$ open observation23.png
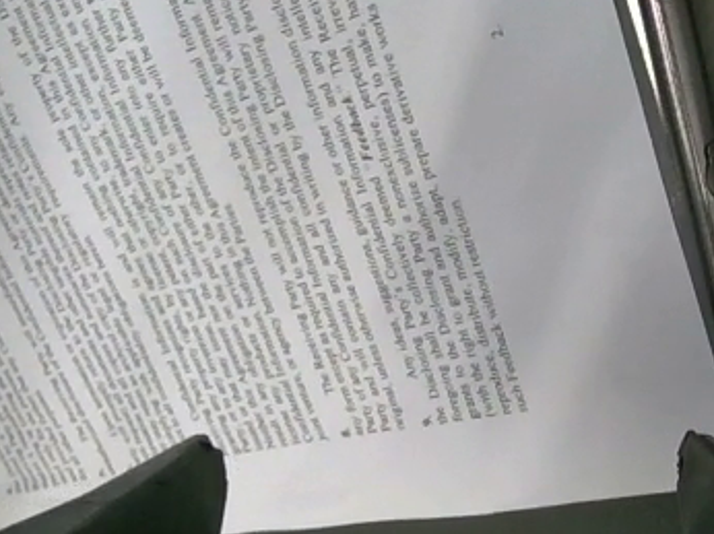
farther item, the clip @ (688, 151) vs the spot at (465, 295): the spot at (465, 295)
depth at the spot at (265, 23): 19.1 cm
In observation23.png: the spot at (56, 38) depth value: 21.7 cm
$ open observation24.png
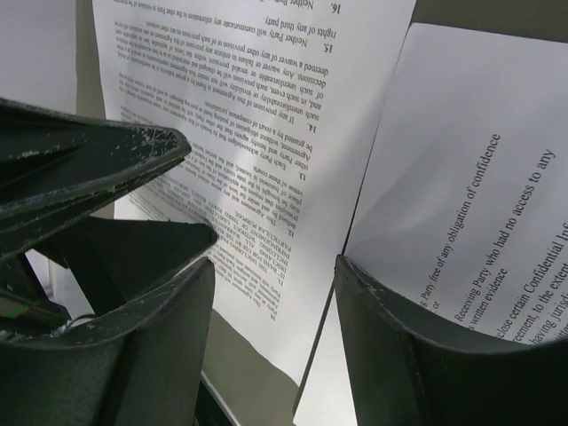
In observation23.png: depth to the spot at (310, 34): 18.7 cm
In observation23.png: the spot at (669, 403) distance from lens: 17.5 cm
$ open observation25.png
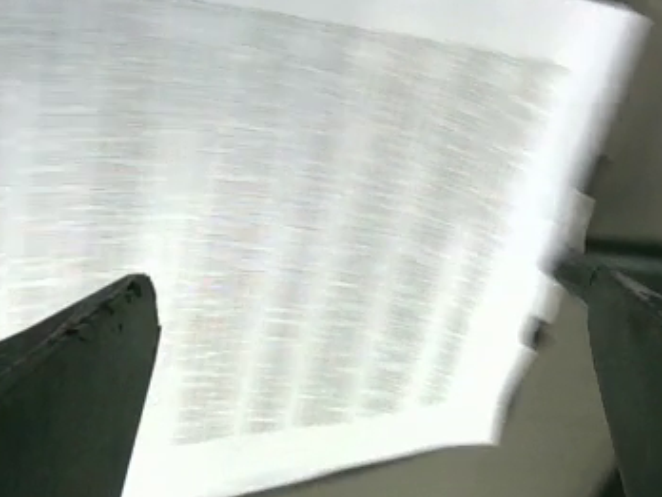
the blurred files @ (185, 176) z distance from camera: 24.1 cm
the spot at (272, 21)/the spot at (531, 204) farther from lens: the spot at (531, 204)
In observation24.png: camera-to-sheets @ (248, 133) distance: 16.0 cm
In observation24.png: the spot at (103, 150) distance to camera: 12.1 cm
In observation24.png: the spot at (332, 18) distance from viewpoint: 11.7 cm
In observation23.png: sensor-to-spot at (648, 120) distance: 16.1 cm
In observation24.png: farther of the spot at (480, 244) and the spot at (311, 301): the spot at (311, 301)
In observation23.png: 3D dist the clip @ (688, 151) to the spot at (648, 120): 1.0 cm
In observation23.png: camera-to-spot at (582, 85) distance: 16.3 cm
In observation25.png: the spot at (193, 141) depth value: 23.7 cm
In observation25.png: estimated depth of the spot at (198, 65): 22.6 cm
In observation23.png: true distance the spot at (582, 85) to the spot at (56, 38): 13.2 cm
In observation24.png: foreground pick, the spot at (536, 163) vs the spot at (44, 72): the spot at (536, 163)
